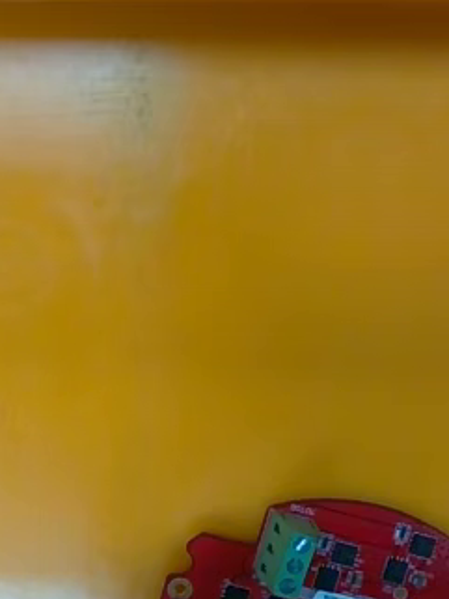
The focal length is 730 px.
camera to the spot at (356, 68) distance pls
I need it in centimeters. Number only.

16.0

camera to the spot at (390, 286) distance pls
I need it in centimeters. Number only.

16.9

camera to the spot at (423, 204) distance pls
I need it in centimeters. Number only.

16.6

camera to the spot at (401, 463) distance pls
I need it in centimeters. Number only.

17.6

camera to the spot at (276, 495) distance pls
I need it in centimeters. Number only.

17.6

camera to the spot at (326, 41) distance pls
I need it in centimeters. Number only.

15.8

